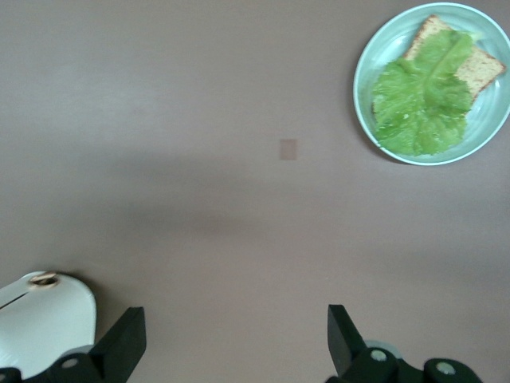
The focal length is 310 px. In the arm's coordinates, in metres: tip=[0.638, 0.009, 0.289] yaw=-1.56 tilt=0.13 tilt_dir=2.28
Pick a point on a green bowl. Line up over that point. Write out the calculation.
Green bowl: at (488, 115)
Going straight down, the gripper lands at: (270, 203)
Offset right in the picture ≈ 0.284 m
Offset up in the picture ≈ 0.116 m
Picture right, in the arm's axes = (cos(yaw), sin(yaw)) = (cos(-1.56), sin(-1.56)) = (0.011, -1.000)
Picture up, in the arm's axes = (-sin(yaw), cos(yaw)) = (1.000, 0.011)
Move = offset right * picture right + offset up * picture up = 0.284 * (0.011, -1.000) + 0.116 * (1.000, 0.011) = (0.119, -0.283) m
Target = tip + move = (0.638, 0.009) + (0.119, -0.283) = (0.757, -0.274) m
Length of the move = sqrt(0.119^2 + (-0.283)^2) = 0.307 m
Lined up before moving (within 0.02 m)? 0.307 >= 0.02, so no
